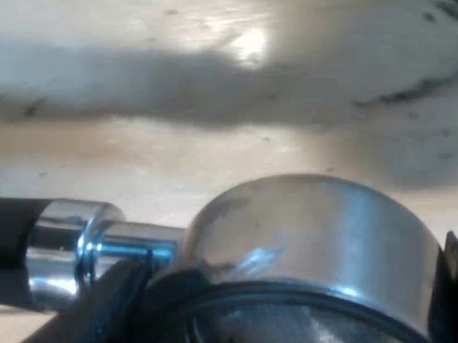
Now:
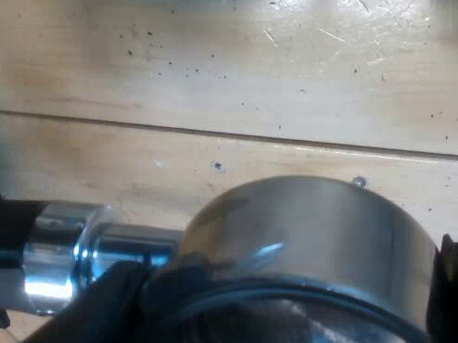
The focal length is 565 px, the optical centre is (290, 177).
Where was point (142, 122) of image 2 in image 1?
out of view
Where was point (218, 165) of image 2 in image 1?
out of view
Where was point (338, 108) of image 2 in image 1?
hidden
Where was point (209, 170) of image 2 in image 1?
out of view
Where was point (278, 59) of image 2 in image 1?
hidden
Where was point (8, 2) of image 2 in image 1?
out of view
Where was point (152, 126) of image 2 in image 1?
out of view
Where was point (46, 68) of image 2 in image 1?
out of view
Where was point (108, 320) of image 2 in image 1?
on the gripper
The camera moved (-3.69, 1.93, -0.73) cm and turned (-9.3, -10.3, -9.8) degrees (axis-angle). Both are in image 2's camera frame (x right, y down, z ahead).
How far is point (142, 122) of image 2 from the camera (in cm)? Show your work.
Same point in image 1: out of view, so can't triangulate
Estimated depth ≈ 27.1 cm
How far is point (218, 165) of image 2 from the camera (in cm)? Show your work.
Same point in image 1: out of view, so can't triangulate
Estimated depth ≈ 26.5 cm
